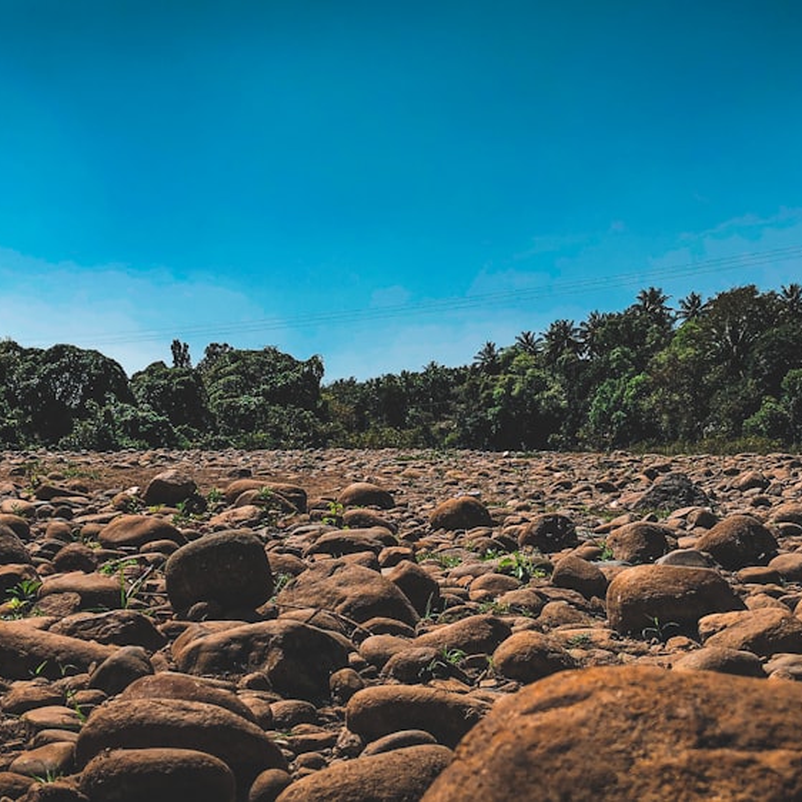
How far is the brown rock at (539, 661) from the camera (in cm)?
343.4
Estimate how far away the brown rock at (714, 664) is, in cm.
327.5
